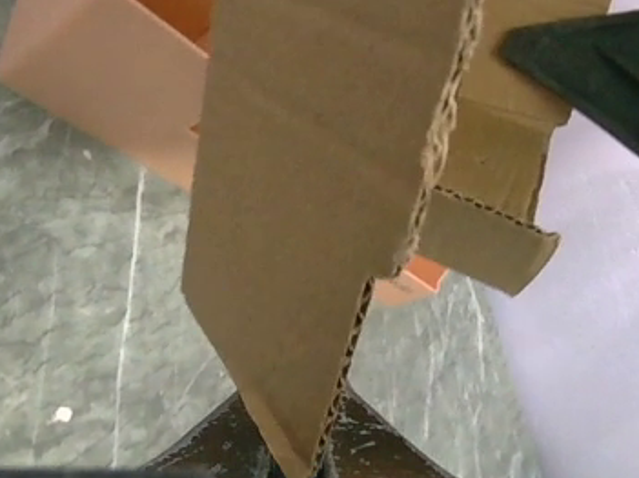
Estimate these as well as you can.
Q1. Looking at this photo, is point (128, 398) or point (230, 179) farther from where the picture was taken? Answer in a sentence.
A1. That's point (128, 398).

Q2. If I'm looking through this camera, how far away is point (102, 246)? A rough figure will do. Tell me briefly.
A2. About 35 cm from the camera.

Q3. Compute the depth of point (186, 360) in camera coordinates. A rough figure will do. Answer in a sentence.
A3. It's 37 cm away.

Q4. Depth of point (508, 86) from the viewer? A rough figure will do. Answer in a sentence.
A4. I'd say 31 cm.

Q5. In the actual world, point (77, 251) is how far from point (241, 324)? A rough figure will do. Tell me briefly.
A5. roughly 26 cm

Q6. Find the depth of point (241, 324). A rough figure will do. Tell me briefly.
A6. Approximately 10 cm.

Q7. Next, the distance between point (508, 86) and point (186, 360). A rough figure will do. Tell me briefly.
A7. Roughly 21 cm in a straight line.

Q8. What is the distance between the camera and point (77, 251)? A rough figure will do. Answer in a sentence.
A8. Point (77, 251) sits about 34 cm away.

